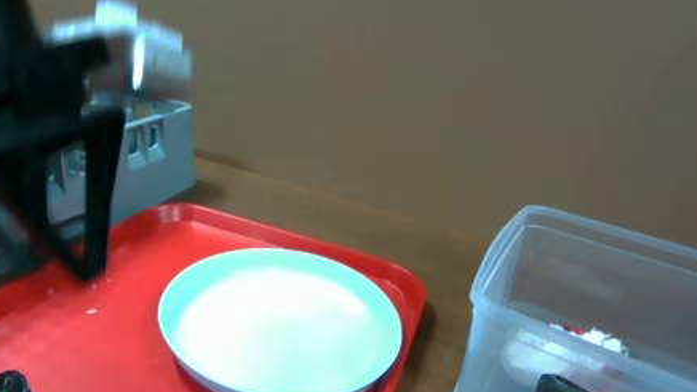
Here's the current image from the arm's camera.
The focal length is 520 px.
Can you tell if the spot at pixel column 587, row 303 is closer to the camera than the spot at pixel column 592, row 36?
Yep.
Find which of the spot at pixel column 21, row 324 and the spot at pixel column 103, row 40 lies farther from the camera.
The spot at pixel column 21, row 324.
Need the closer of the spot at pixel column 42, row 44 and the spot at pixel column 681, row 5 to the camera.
The spot at pixel column 42, row 44.
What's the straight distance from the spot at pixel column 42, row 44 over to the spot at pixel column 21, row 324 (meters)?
0.257 m.
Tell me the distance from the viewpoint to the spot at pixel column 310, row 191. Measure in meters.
0.680 m.
